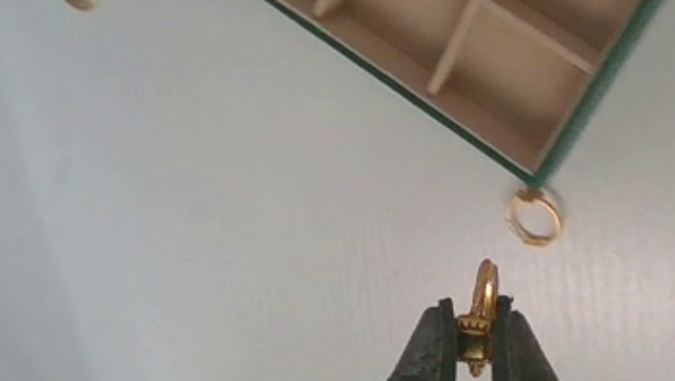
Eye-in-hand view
How far apart, point to point, are the tray at pixel (504, 69) and the spot at (22, 278)? No need to be exact. Answer: approx. 33 cm
Does the worktop at pixel (238, 205) sit beyond the 20 cm mark from the camera? Answer: yes
Say whether the spot at (518, 372) is located less than 26 cm from the camera that shot this. Answer: yes
